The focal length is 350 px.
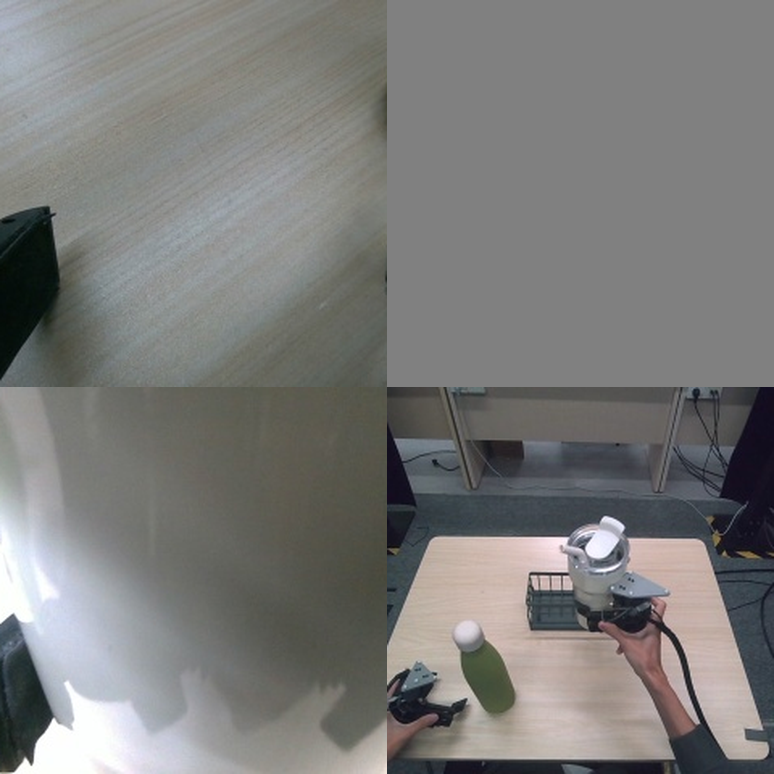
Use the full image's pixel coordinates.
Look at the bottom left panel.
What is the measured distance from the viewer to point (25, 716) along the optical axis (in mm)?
69

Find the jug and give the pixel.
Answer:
(265, 549)

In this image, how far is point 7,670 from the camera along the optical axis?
0.06m

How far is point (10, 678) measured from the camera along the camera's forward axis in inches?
2.54

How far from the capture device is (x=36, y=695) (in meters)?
0.07
